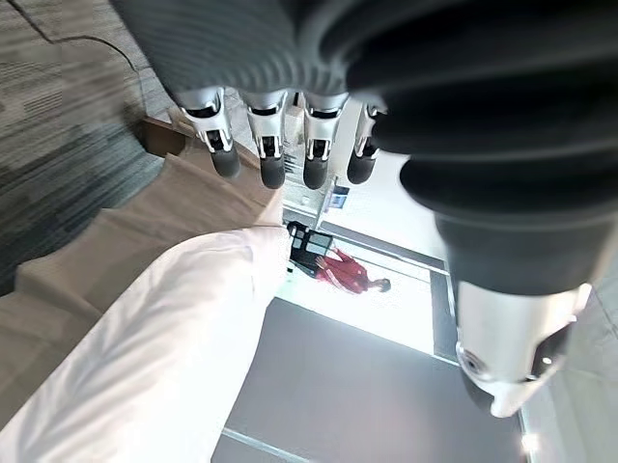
Prompt: If you measured straight from pixel (124, 407) to pixel (32, 16) with a ruler, what would you get? Reply in plain English.
Response: ~27 in

Prompt: Distance from pixel (33, 211) to pixel (38, 279)? Reply in plain English.
Response: Around 13 in, point to point.

Prompt: What distance is pixel (271, 80) from the camera at? Reply in plain English.
Response: It's 3 in away.

Prompt: Where along the depth axis is pixel (32, 16), counting from the camera? Reply in plain English.
Response: It's roughly 20 in from the lens.

Prompt: Is pixel (124, 407) further away from the camera than pixel (231, 310)? Yes or no?
Response: No

